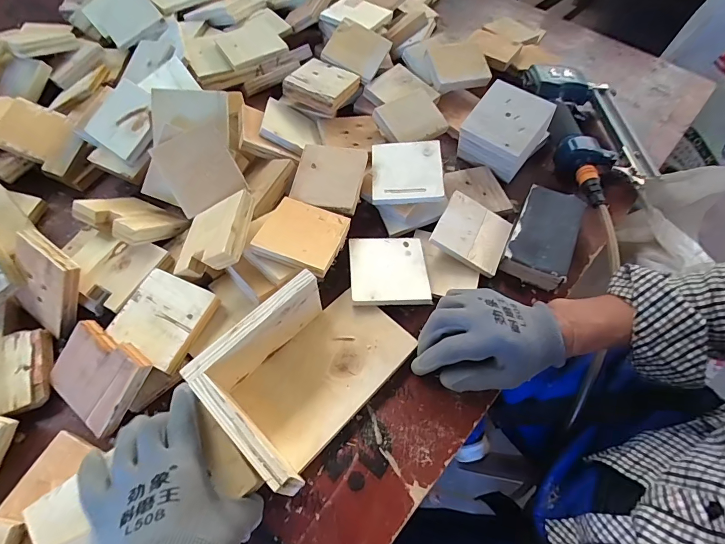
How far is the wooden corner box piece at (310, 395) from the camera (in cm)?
37.5
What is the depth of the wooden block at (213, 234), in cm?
43.9
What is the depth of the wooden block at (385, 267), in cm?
46.5
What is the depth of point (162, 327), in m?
0.406
